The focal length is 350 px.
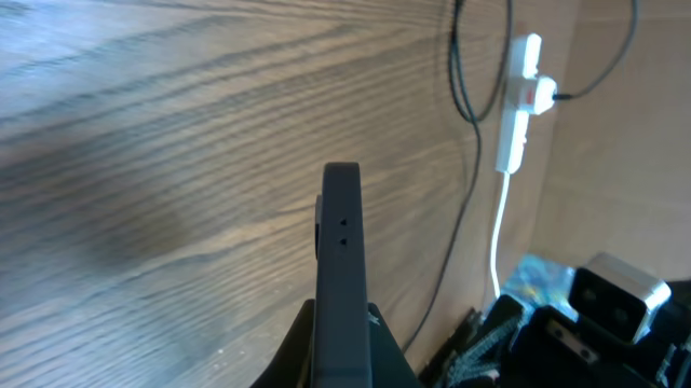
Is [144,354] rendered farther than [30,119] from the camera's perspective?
Yes

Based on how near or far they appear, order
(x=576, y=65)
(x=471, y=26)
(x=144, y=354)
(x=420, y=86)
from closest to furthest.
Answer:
1. (x=144, y=354)
2. (x=420, y=86)
3. (x=471, y=26)
4. (x=576, y=65)

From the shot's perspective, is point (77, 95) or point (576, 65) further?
point (576, 65)

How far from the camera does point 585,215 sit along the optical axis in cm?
86.2

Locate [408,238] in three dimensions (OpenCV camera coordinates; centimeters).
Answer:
(7.1, 5.1, 40.3)

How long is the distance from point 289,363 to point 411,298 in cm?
41.3

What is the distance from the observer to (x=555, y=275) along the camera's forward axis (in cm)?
95.5

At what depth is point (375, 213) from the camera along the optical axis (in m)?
0.337

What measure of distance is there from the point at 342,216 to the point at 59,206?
13.4cm

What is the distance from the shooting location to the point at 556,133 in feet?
2.800

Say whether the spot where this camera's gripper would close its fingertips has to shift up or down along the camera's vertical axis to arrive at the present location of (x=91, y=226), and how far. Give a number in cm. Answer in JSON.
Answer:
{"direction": "up", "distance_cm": 1.9}

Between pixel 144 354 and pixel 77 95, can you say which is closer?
pixel 77 95

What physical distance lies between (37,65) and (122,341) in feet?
0.449

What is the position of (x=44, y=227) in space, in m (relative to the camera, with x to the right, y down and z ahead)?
(-0.128, 0.014, 0.147)

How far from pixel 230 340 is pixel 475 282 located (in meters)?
0.528

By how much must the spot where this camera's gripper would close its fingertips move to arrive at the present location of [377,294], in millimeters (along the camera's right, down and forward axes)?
(34, 75, 284)

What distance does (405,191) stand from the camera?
0.371 metres

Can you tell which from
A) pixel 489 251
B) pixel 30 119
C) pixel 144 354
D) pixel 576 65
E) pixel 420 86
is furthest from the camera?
pixel 576 65

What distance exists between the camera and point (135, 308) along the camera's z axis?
184mm

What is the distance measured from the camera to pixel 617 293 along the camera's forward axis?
0.211 metres

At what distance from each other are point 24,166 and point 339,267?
14.1 cm

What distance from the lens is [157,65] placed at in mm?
165

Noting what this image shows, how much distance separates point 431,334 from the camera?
0.538 m

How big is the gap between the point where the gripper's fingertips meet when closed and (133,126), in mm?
137

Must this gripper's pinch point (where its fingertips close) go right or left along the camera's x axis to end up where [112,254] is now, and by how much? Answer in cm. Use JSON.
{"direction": "left", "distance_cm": 11.3}

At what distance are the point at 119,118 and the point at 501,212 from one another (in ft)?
1.999

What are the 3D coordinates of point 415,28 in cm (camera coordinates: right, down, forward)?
(6.1, -14.9, 31.4)
